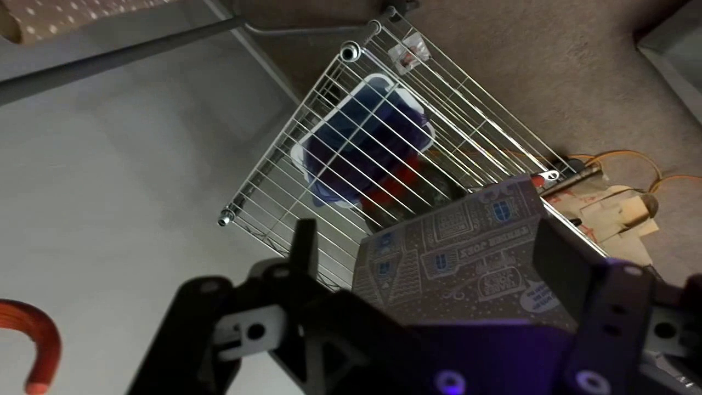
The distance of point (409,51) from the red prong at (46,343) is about 48 inches.
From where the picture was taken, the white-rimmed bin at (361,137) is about 33 inches away.
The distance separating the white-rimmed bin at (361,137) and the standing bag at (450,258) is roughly 14 inches.
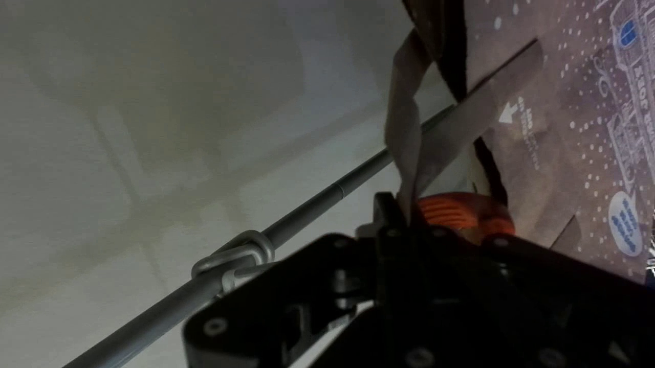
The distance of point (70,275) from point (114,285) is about 2 inches.
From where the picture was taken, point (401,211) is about 6 inches away.
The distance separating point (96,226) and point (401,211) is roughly 17 inches.
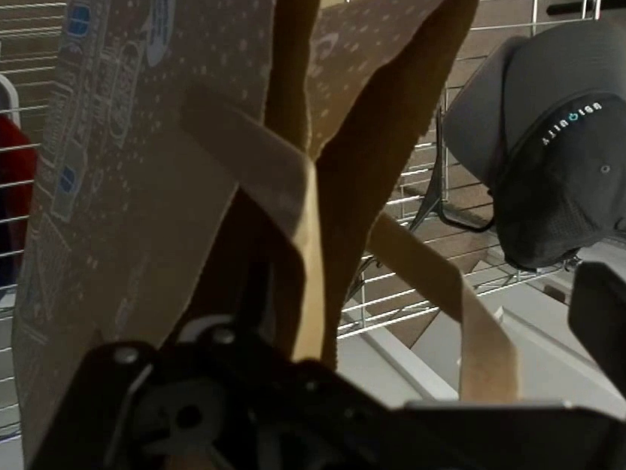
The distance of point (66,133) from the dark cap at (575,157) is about 19 inches.
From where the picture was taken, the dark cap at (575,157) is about 23 inches away.
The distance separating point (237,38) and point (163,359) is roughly 5 inches.
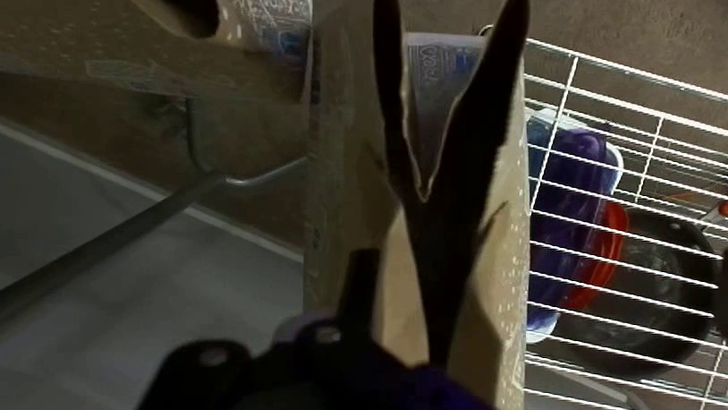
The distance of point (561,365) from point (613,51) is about 39 inches.
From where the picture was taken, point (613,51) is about 63 inches away.
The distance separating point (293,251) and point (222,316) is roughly 21 inches.
